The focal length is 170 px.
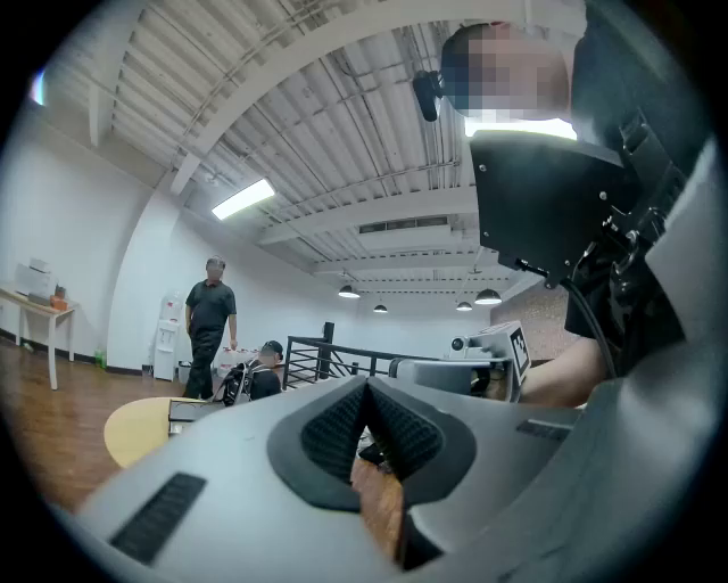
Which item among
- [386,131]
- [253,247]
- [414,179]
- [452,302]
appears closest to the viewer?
[386,131]

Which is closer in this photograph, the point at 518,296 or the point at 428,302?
the point at 518,296

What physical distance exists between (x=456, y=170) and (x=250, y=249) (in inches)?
202.09

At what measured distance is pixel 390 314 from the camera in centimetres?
786.6

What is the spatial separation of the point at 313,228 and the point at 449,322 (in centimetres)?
660.4

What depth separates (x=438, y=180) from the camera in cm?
251.6

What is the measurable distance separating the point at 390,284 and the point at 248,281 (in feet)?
18.257

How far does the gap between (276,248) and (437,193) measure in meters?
4.754

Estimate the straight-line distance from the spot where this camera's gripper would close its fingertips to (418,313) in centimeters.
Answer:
787.6

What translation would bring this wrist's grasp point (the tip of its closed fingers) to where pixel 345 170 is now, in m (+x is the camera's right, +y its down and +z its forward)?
(-0.335, -1.994, 2.417)

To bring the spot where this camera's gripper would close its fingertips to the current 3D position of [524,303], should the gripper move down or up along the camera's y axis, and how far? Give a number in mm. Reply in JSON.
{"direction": "down", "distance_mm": 514}

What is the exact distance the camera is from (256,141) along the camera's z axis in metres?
1.911

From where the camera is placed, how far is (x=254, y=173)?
2.517 m

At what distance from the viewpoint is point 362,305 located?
8.279m

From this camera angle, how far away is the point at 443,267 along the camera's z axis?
478.8cm

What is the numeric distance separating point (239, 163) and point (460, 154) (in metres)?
3.621

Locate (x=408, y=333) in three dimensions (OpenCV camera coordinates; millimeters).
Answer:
(1953, 2044, 7385)

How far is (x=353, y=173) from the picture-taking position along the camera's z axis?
8.495 ft

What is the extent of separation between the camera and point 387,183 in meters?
2.752

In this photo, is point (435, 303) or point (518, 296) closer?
point (518, 296)

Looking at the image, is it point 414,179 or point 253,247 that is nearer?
point 414,179

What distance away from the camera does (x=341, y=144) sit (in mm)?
2056

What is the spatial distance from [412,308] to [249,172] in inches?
291.86

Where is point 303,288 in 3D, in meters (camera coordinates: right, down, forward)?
(-2.274, 0.055, 6.122)

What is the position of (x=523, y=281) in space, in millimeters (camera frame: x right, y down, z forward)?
(5414, -181, 4645)

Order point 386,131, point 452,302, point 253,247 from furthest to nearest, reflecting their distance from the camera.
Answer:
point 452,302 → point 253,247 → point 386,131

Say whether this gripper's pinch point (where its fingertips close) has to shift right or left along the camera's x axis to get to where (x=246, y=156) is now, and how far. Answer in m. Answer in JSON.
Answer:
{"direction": "left", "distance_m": 2.001}
